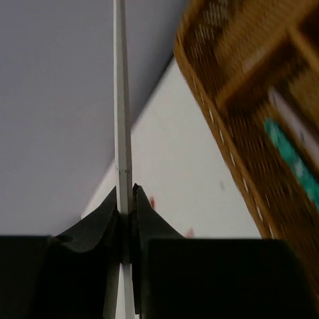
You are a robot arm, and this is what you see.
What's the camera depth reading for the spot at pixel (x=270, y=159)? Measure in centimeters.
Along the camera's viewing axis, the spot at pixel (x=270, y=159) is 26.1 centimetres out.
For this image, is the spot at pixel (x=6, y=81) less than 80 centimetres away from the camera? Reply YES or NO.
YES
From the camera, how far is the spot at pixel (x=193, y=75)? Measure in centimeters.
The distance from the camera to the spot at pixel (x=193, y=75) comes out to 30.4 centimetres.
